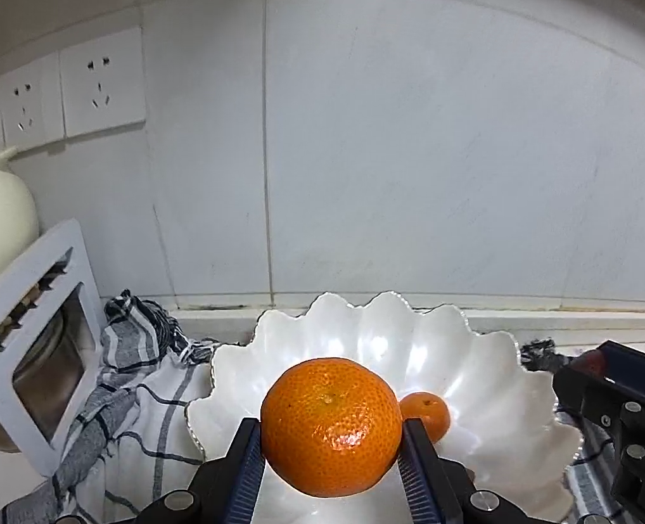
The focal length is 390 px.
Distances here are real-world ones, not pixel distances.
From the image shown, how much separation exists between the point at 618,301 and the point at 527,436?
0.294 meters

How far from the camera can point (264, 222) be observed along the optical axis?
0.362m

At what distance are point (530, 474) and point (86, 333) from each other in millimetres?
425

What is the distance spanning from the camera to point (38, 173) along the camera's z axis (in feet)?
1.046

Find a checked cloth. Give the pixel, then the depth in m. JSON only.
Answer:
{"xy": [132, 378], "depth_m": 0.326}

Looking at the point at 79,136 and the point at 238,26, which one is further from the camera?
the point at 79,136

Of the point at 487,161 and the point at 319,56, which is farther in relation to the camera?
the point at 487,161

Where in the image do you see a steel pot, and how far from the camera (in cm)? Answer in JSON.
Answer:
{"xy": [31, 366], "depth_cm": 24.9}

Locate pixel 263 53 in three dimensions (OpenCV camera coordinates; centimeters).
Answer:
(-4.9, -17.7, 29.2)

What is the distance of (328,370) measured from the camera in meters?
0.112

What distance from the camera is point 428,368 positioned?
354mm

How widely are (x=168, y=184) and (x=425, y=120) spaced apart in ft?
0.778

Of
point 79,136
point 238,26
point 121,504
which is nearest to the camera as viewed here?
point 121,504

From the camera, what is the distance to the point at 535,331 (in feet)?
1.344

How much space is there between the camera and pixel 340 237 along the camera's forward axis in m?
0.372

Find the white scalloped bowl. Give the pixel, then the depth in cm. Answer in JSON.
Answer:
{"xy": [494, 359], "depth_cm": 32.4}

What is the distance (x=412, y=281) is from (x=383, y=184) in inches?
4.29

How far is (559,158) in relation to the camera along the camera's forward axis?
332mm

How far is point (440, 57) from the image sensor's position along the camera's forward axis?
29.5cm

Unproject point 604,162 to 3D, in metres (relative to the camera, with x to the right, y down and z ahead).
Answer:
(0.298, -0.122, 0.330)

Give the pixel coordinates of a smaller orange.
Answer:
(429,414)
